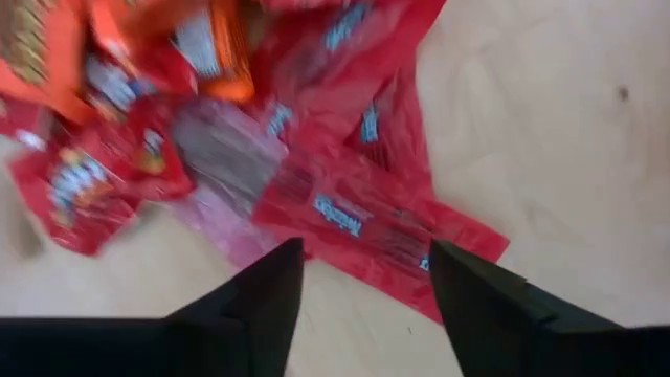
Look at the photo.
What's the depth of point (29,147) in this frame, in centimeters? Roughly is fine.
Approximately 17 cm.
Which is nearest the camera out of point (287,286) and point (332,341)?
Point (287,286).
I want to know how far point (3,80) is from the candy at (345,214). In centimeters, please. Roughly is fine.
Approximately 16 cm.
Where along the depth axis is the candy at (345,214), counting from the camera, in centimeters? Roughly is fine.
Approximately 16 cm.
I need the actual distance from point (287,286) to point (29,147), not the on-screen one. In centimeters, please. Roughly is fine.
Approximately 17 cm.
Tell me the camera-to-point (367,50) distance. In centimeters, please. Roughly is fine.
Approximately 14 cm.
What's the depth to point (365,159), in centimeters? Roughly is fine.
Approximately 16 cm.
